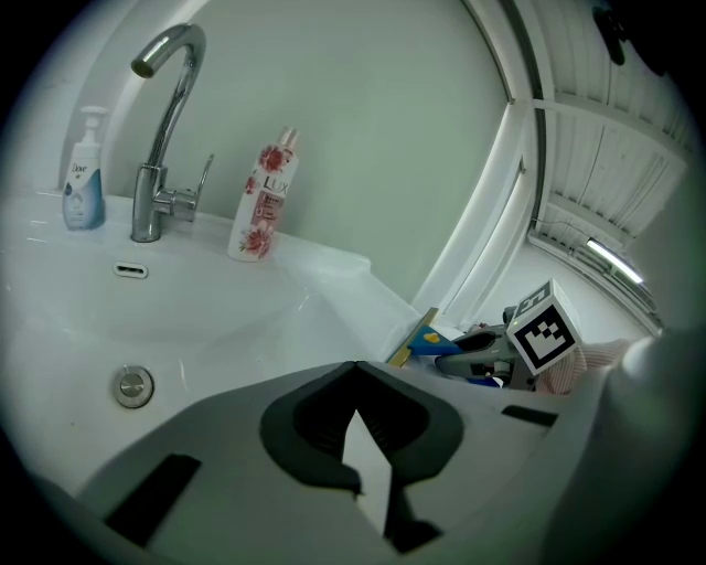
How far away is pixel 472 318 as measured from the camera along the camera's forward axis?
6.962ft

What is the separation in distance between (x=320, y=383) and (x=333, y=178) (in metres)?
0.499

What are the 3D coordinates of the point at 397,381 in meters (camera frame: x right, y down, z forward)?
(0.024, 0.052, 0.079)

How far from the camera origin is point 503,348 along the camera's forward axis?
0.168m

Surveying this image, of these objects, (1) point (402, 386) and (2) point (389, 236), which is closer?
(1) point (402, 386)

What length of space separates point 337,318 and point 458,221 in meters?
1.054

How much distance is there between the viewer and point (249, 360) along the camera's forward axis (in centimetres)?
23.1

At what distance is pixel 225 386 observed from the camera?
0.597 ft

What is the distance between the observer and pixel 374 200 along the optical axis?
0.540m

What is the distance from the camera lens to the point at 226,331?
0.746ft

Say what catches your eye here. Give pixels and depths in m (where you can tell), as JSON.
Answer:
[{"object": "squeegee", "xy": [425, 338], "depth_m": 0.253}, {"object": "soap dispenser", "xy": [83, 170]}]

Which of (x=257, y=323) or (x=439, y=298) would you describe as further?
(x=439, y=298)

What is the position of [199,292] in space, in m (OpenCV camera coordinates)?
(-0.219, 0.015, 0.188)

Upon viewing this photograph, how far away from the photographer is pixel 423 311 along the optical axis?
109.3cm

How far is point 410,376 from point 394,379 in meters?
0.012

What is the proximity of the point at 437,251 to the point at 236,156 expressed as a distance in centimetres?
104.2

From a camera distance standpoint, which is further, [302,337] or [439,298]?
[439,298]

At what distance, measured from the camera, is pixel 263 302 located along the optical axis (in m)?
0.258
